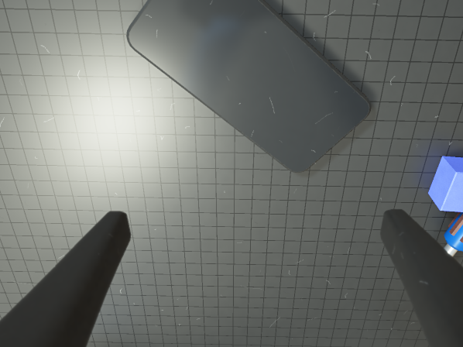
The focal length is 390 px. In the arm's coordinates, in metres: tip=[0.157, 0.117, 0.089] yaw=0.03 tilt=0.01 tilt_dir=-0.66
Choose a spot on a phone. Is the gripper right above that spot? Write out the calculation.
Phone: pixel (245, 61)
Going straight down, the gripper lands at: (249, 71)
Gap right in the image ≈ -0.003 m
Gap up in the image ≈ 0.007 m
Image right, in the arm's axes = (cos(yaw), sin(yaw)) = (cos(0.03), sin(0.03)) = (1.000, 0.030)
Image up, in the arm's axes = (-sin(yaw), cos(yaw)) = (-0.030, 1.000)
Move = gap right × image right + gap up × image up = -0.003 × (1.000, 0.030) + 0.007 × (-0.030, 1.000) = (-0.003, 0.007) m
Goal = tip + move = (0.157, 0.117) + (-0.003, 0.007) = (0.154, 0.124) m
Length of the move = √((-0.003)² + 0.007²) = 0.008 m
Lined up (within 0.02 m)? 0.008 < 0.02, so yes
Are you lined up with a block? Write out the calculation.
Block: pixel (455, 183)
Going straight down, the gripper lands at: (249, 71)
Gap right in the image ≈ 0.139 m
Gap up in the image ≈ -0.078 m
Image right, in the arm's axes = (cos(yaw), sin(yaw)) = (cos(0.03), sin(0.03)) = (1.000, 0.030)
Image up, in the arm's axes = (-sin(yaw), cos(yaw)) = (-0.030, 1.000)
Move = gap right × image right + gap up × image up = 0.139 × (1.000, 0.030) + (-0.078) × (-0.030, 1.000) = (0.141, -0.074) m
Goal = tip + move = (0.157, 0.117) + (0.141, -0.074) = (0.298, 0.043) m
Length of the move = √(0.141² + (-0.074)²) = 0.159 m
Lined up (within 0.02 m)? 0.159 ≥ 0.02, so no
